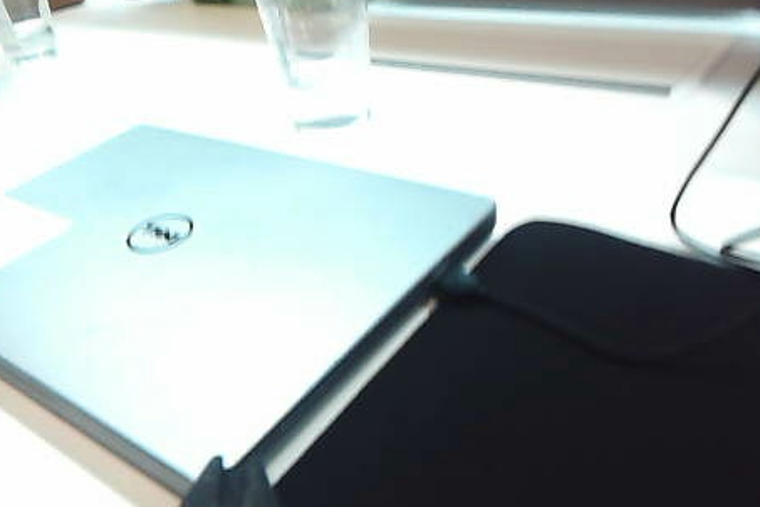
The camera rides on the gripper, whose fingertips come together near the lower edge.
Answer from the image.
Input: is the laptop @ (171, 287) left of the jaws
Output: yes
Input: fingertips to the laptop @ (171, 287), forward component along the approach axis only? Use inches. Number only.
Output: 9.7
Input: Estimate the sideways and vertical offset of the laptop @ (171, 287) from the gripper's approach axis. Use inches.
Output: left: 2.7 / down: 6.6
